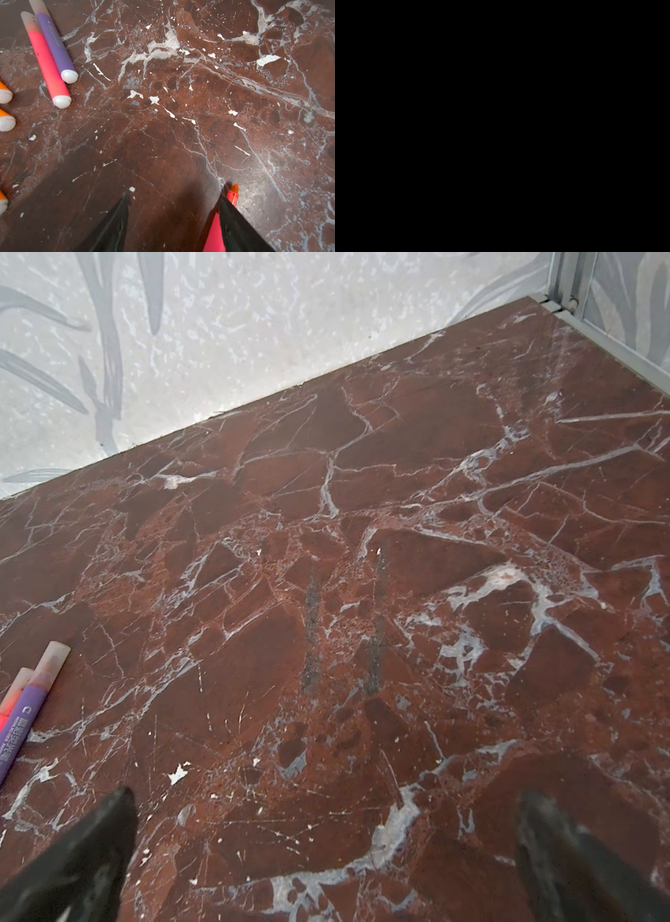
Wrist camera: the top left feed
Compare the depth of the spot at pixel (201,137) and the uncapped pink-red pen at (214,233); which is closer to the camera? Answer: the uncapped pink-red pen at (214,233)
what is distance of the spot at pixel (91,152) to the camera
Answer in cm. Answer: approx. 14.1 cm
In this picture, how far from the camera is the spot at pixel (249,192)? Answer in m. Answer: approx. 0.119 m
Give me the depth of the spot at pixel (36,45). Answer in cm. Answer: approx. 16.5 cm
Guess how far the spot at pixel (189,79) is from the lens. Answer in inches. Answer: approx. 6.0 in
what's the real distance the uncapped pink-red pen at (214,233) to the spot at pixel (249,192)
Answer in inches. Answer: approx. 1.7 in
